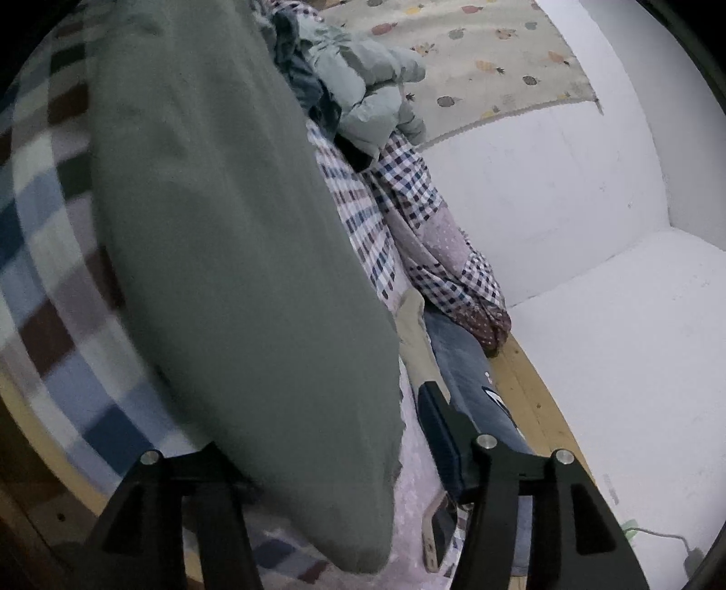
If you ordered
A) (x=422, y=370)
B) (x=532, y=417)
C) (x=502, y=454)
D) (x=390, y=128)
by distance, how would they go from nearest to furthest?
1. (x=502, y=454)
2. (x=422, y=370)
3. (x=390, y=128)
4. (x=532, y=417)

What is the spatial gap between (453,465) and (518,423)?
3.252ft

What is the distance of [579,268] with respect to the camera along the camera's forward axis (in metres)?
1.376

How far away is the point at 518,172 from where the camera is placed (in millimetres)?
1204

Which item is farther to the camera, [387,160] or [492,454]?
[387,160]

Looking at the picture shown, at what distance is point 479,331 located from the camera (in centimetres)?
111.3

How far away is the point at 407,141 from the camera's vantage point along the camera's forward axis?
0.875m

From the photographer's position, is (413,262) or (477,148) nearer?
(413,262)

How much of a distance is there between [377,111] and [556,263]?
57.26 inches

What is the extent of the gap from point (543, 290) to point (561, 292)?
12.4 cm

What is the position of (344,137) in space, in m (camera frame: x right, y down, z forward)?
(-0.035, -0.450, 0.603)

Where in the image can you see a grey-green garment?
(226,254)

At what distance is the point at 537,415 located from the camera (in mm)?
809

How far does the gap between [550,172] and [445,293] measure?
107.3cm

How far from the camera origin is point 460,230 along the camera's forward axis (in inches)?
41.59

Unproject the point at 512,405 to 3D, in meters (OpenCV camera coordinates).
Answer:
(0.590, 0.347, 0.908)

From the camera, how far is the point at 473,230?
4.511 feet

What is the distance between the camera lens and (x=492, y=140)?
1.149m
